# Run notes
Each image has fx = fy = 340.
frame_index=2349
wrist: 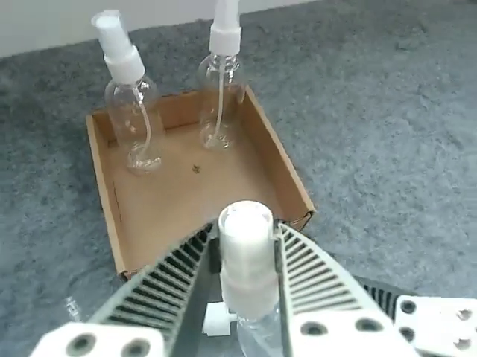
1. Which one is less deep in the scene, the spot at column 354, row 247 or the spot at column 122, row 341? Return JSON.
{"value": "spot at column 122, row 341"}
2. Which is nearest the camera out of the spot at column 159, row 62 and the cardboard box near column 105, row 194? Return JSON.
{"value": "cardboard box near column 105, row 194"}
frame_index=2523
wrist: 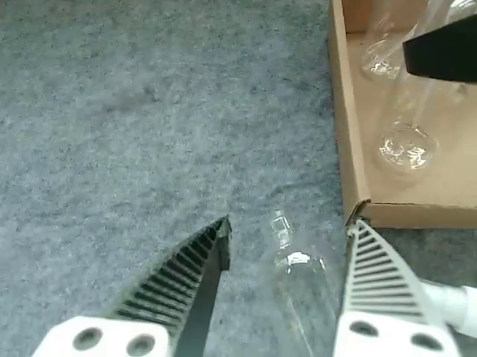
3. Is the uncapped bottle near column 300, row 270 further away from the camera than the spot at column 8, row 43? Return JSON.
{"value": false}
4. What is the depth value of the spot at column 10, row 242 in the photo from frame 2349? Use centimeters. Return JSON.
{"value_cm": 33.7}
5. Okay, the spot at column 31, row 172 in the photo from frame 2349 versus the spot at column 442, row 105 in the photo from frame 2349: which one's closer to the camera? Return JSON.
{"value": "spot at column 31, row 172 in the photo from frame 2349"}
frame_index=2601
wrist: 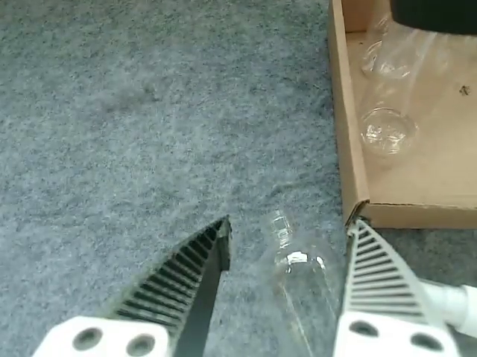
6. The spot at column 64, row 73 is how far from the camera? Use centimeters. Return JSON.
{"value_cm": 27.0}
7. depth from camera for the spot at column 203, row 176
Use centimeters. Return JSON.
{"value_cm": 21.5}
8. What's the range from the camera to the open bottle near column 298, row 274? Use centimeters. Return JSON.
{"value_cm": 18.3}
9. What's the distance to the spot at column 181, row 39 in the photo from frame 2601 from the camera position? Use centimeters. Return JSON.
{"value_cm": 26.8}
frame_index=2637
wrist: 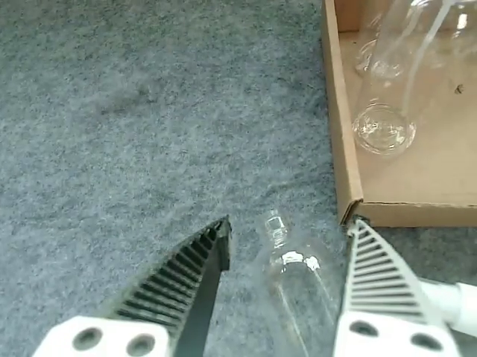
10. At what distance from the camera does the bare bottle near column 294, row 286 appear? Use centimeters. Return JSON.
{"value_cm": 18.1}
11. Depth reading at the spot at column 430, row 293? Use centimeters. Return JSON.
{"value_cm": 15.9}
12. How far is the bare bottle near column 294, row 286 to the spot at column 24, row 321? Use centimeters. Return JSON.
{"value_cm": 15.5}
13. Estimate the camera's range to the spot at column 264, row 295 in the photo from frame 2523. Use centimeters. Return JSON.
{"value_cm": 18.1}
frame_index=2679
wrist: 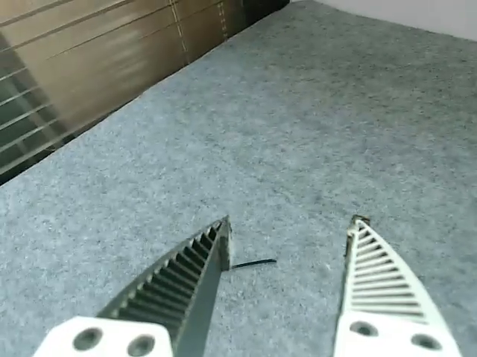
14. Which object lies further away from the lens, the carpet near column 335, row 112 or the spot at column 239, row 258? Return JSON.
{"value": "carpet near column 335, row 112"}
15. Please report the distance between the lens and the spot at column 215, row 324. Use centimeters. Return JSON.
{"value_cm": 22.4}
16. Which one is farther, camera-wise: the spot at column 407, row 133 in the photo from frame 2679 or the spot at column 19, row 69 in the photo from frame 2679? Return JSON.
{"value": "spot at column 19, row 69 in the photo from frame 2679"}
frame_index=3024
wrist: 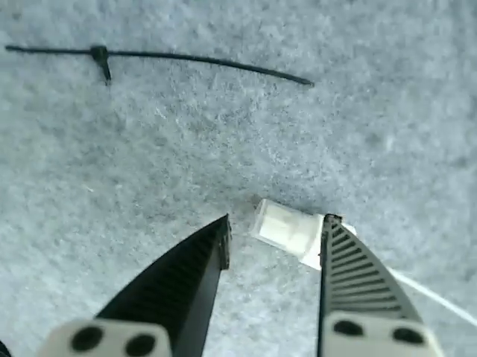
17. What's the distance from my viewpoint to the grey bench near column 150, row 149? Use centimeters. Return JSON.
{"value_cm": 13.8}
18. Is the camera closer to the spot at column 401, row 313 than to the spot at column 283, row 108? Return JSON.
{"value": true}
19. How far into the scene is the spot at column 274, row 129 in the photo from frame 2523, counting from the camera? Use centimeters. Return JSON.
{"value_cm": 22.3}
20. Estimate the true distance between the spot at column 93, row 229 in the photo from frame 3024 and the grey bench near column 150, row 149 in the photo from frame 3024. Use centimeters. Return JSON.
{"value_cm": 5.9}
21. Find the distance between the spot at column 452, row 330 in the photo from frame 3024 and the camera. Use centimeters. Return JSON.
{"value_cm": 18.0}
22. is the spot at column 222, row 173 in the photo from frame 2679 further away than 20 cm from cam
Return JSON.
{"value": true}
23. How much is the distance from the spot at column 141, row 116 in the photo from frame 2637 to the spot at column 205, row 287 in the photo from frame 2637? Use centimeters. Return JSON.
{"value_cm": 16.8}
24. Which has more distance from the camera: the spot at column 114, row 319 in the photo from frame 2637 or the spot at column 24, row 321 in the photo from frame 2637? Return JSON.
{"value": "spot at column 24, row 321 in the photo from frame 2637"}
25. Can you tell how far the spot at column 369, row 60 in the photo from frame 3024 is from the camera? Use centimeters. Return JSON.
{"value_cm": 11.0}
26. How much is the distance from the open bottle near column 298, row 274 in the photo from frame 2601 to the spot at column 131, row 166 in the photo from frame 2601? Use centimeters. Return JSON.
{"value_cm": 12.7}
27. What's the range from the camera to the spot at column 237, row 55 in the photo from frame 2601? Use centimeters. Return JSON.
{"value_cm": 25.3}
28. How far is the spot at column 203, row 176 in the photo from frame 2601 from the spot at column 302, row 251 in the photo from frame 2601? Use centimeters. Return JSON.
{"value_cm": 7.7}
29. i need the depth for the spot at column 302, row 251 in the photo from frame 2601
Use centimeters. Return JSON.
{"value_cm": 18.8}
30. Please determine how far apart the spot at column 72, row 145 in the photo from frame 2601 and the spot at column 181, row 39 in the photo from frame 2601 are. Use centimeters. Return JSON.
{"value_cm": 11.7}
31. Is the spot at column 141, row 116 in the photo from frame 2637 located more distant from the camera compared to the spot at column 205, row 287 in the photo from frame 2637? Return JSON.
{"value": true}
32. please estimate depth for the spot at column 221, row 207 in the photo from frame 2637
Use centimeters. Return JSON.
{"value_cm": 20.5}
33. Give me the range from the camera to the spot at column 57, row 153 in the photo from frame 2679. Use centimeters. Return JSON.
{"value_cm": 37.6}
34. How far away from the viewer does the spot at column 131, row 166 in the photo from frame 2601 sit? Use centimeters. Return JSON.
{"value_cm": 22.5}
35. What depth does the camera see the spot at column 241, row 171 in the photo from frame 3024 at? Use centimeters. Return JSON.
{"value_cm": 14.0}
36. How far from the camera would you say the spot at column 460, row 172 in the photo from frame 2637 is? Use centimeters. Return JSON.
{"value_cm": 19.4}
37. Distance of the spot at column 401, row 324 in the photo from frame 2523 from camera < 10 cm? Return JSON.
{"value": true}
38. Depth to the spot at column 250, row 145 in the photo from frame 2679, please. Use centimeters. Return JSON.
{"value_cm": 32.9}
